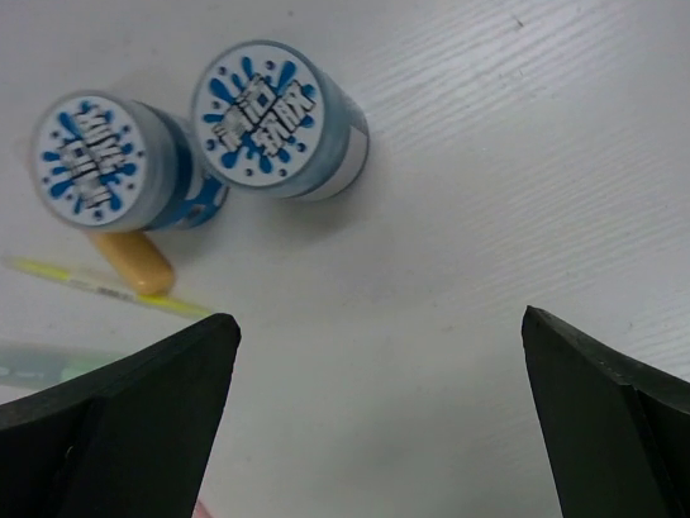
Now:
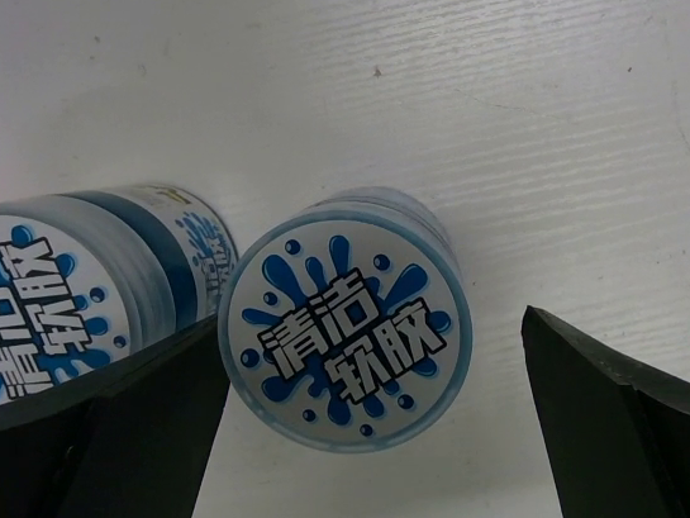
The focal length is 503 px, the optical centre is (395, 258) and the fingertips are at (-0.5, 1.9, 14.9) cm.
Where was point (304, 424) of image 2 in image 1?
[247, 179]
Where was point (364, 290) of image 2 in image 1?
[264, 85]
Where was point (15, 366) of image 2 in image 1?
[87, 187]
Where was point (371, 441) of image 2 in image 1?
[286, 180]
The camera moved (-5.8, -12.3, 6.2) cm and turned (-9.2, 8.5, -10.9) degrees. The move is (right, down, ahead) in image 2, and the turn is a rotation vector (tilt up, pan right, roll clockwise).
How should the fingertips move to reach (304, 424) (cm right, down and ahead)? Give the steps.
Same point in image 1: (247, 179)
Lens distortion: small
Corrected for the turn = (247, 179) rotated by (9.2, -8.5, 10.9) degrees = (181, 49)
Parallax in y = 49 - 424 = -375 px
Pixels from centre = 49 - 258 = -209 px
Depth = (focal length · move down - pixels from centre · move ahead) / parallax = (503 · (-12.3) - (-209) · 6.2) / (-375) = (-6186.9 - (-1295.8)) / (-375) = -4891.1 / (-375) = 13.0 cm
Right of the camera = (x - centre x) · depth / focal length = (304 - 395) · 13.0 / 503 = -2.4 cm
Down from the camera = (y - centre y) · depth / focal length = (424 - 258) · 13.0 / 503 = 4.3 cm
Offset = (right, down, depth) - fingertips = (-2.4, 4.3, 13.0) - (-0.5, 1.9, 14.9) = (-1.9, 2.4, -1.9) cm
Would closing now pinch that exact spot? maybe
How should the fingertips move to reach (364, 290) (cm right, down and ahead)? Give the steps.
Same point in image 1: (264, 85)
Lens distortion: small
Corrected for the turn = (264, 85) rotated by (9.2, -8.5, 10.9) degrees = (216, -56)
Parallax in y = -56 - 290 = -346 px
Pixels from centre = -56 - 258 = -314 px
Depth = (focal length · move down - pixels from centre · move ahead) / parallax = (503 · (-12.3) - (-314) · 6.2) / (-346) = (-6186.9 - (-1946.8)) / (-346) = -4240.1 / (-346) = 12.3 cm
Right of the camera = (x - centre x) · depth / focal length = (364 - 395) · 12.3 / 503 = -0.8 cm
Down from the camera = (y - centre y) · depth / focal length = (290 - 258) · 12.3 / 503 = 0.8 cm
Offset = (right, down, depth) - fingertips = (-0.8, 0.8, 12.3) - (-0.5, 1.9, 14.9) = (-0.3, -1.1, -2.6) cm
Would closing now pinch that exact spot? no
